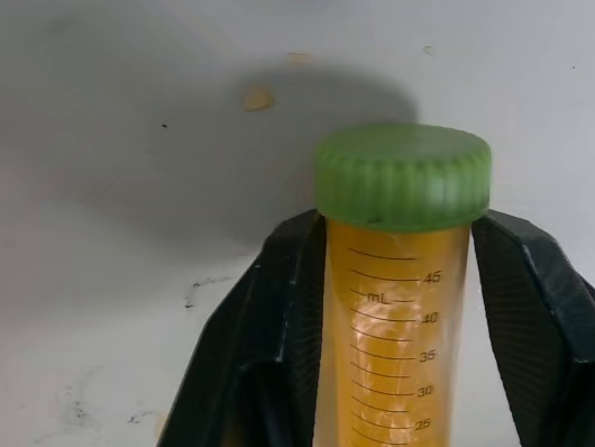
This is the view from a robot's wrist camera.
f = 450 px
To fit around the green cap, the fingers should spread 3.6 cm.
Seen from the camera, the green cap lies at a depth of 8.1 cm.
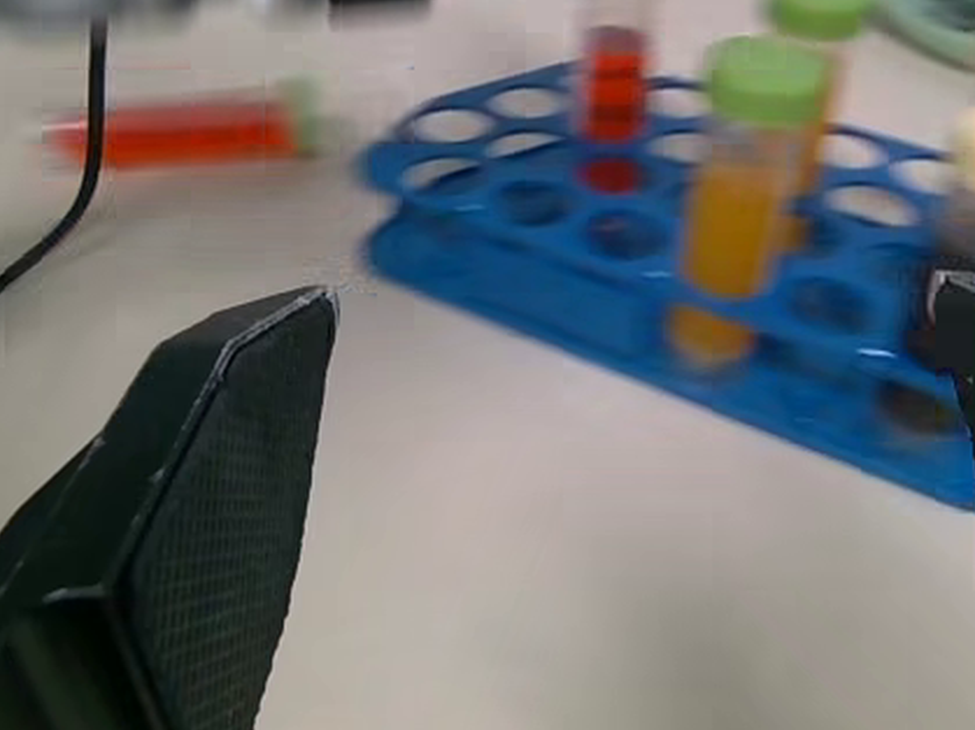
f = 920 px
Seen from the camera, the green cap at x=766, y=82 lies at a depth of 23.7 cm.
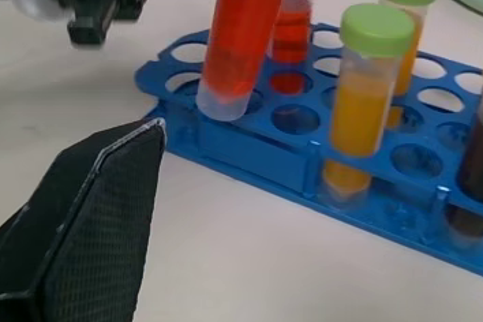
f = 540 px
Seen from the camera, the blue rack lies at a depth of 29.1 cm.
